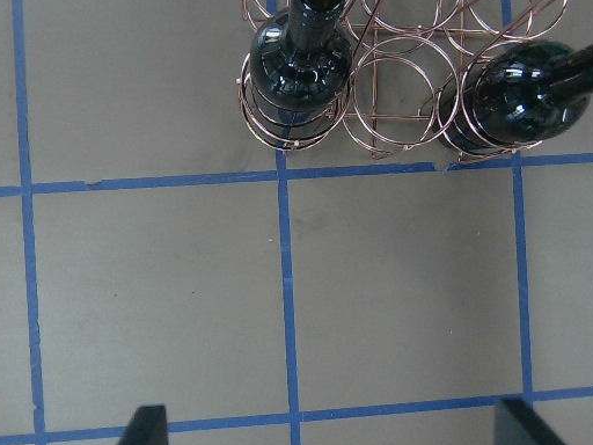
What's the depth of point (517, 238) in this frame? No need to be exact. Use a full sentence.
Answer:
Point (517, 238) appears at a camera distance of 54 cm.
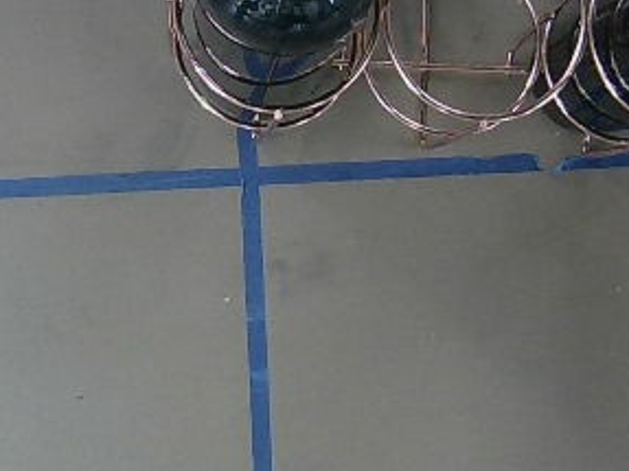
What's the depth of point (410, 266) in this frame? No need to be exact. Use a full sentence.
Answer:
Point (410, 266) appears at a camera distance of 54 cm.
